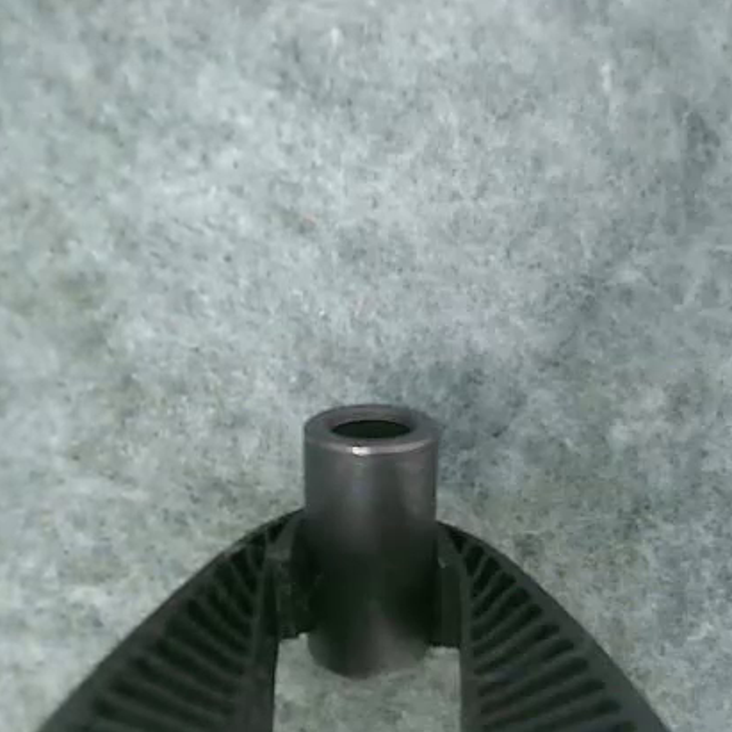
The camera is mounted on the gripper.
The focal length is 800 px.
Judging by the image, how wide do you think the dark sleeve at (x=369, y=503) is in inches?
=> approx. 0.7 inches
From the camera, how far is the dark sleeve at (x=369, y=503) in inches?
=> approx. 4.3 inches
What is the longest measurement of the dark sleeve at (x=369, y=503) in inches?
=> approx. 1.6 inches
